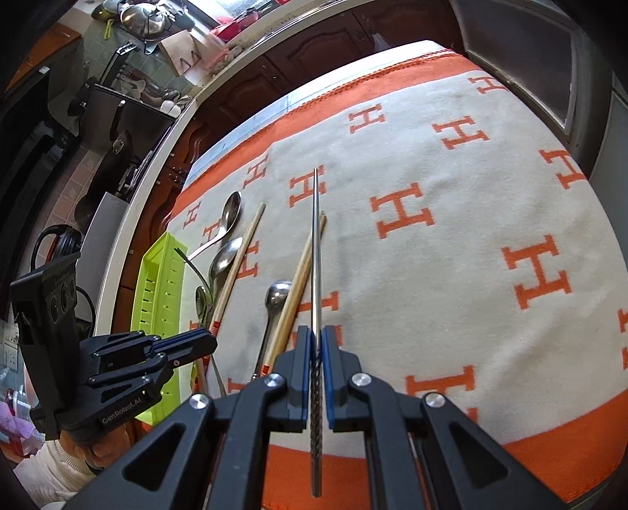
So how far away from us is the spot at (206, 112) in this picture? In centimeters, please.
79.0cm, roughly.
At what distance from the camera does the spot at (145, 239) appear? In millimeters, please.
526mm.
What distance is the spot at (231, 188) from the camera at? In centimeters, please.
The spot at (231, 188) sits about 35.1cm away.
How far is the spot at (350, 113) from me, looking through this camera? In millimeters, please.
Its depth is about 264mm.
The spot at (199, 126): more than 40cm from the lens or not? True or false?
True.
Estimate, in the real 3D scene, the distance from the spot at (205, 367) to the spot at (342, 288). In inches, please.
Best guess: 7.3in.
